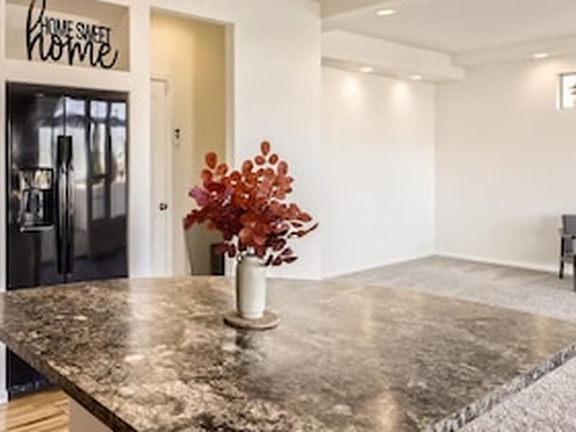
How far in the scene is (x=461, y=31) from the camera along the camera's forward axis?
641cm

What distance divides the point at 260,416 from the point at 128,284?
1.09 metres

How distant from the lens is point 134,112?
3.44 metres

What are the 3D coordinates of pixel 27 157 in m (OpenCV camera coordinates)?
(-1.51, -0.34, 2.90)

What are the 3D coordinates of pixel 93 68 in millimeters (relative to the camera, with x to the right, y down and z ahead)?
(-1240, -939, 3233)

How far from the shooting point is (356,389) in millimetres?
1247

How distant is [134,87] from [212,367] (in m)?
2.58

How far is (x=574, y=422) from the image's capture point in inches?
134

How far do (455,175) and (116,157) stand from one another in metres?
6.23

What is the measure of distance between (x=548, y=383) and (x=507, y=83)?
5.14m

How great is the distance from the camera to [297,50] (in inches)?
184

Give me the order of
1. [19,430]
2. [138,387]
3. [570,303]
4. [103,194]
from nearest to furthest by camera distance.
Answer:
[138,387] < [19,430] < [103,194] < [570,303]

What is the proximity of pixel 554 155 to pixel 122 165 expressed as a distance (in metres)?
6.15

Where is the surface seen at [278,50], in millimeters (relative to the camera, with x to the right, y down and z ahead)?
(-115, -1378, 4518)

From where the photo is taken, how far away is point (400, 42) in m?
6.87

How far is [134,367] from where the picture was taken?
1.25 m

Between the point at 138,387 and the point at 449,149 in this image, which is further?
the point at 449,149

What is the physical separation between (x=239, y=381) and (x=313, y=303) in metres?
0.74

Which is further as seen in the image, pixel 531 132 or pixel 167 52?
pixel 531 132

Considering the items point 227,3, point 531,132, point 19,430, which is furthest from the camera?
point 531,132

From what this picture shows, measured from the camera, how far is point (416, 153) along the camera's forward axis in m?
8.41

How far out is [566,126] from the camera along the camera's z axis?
771cm

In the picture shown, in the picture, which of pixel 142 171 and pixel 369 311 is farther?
pixel 142 171
